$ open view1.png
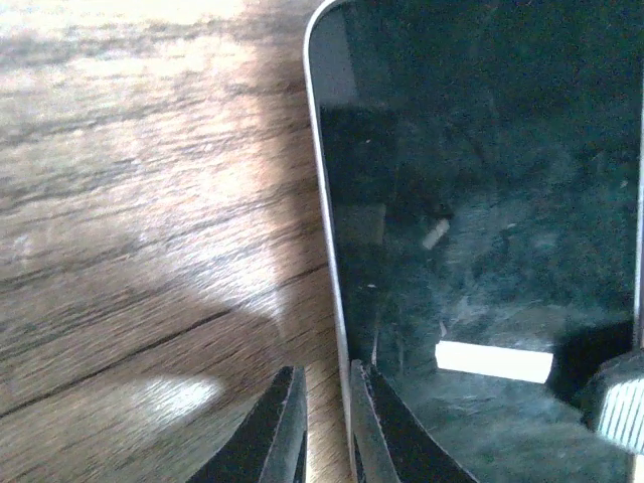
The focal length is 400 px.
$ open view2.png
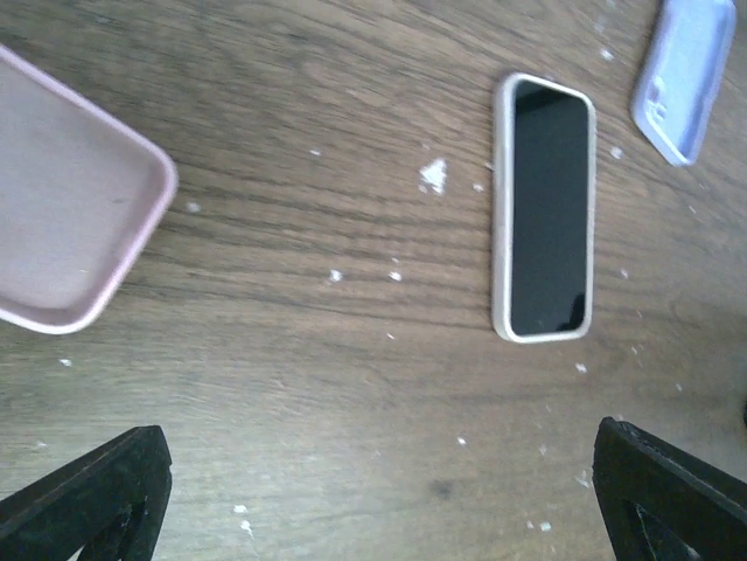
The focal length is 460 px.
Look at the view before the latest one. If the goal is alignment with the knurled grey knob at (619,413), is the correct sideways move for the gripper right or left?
right
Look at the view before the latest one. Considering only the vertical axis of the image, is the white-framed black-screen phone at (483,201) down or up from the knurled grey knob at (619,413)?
up
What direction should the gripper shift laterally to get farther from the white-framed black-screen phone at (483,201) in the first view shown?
left
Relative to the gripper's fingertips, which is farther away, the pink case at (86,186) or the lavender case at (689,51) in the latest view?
the lavender case
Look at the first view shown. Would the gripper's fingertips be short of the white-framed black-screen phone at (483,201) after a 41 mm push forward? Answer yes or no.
no
